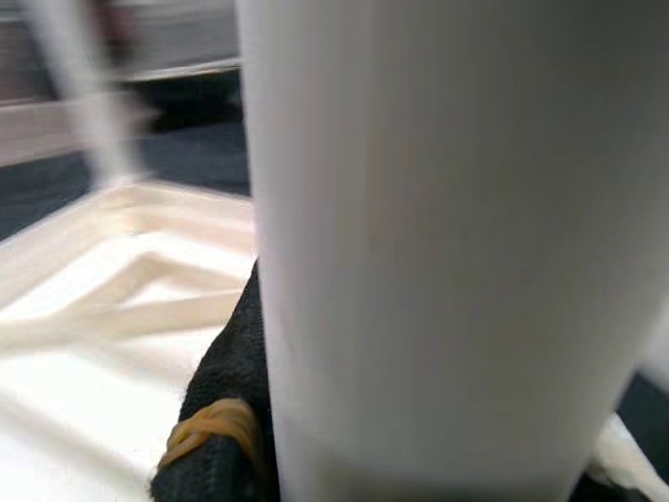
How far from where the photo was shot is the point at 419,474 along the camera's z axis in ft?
0.223

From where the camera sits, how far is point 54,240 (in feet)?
0.971

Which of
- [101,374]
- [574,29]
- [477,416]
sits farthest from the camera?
[101,374]

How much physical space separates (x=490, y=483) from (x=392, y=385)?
2.7cm

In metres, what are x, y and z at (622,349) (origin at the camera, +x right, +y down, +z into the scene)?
(0.042, 0.015, 0.061)

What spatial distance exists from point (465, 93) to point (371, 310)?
1.14 inches

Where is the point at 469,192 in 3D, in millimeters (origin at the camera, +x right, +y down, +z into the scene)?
(16, -6, 49)

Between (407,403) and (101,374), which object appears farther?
(101,374)

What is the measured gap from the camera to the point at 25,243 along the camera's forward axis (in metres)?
0.300

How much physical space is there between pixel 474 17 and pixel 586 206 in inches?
0.97

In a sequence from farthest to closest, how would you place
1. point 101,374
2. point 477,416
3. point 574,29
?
point 101,374
point 477,416
point 574,29

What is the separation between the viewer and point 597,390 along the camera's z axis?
6.4 cm

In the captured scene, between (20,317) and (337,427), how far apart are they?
0.840 ft

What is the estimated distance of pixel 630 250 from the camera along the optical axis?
0.052 metres

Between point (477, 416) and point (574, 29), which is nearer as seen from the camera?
point (574, 29)

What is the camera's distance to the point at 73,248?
28.8cm

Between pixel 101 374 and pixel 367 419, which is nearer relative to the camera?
pixel 367 419

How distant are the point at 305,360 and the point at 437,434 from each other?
23 mm

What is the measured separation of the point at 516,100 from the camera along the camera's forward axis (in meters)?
0.045

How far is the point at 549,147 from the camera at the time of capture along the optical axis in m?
0.046

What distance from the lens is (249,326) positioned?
74 millimetres

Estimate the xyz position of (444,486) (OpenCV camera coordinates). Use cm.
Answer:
(1.8, 4.0, 6.9)
